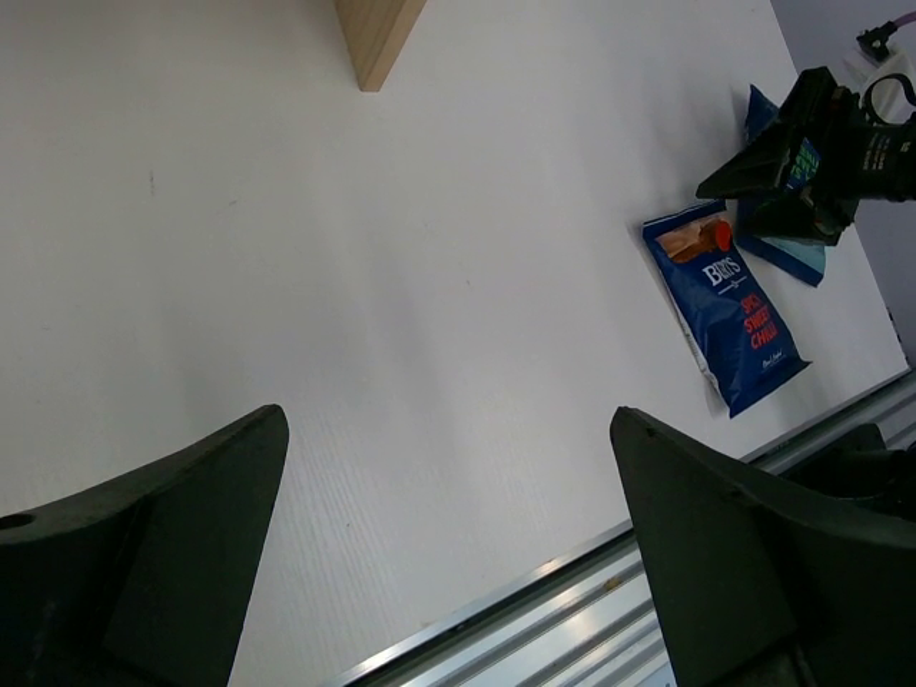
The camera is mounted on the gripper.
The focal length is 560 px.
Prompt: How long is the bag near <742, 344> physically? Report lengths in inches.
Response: roughly 7.3 in

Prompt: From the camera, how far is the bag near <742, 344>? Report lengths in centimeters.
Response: roughly 49.9 cm

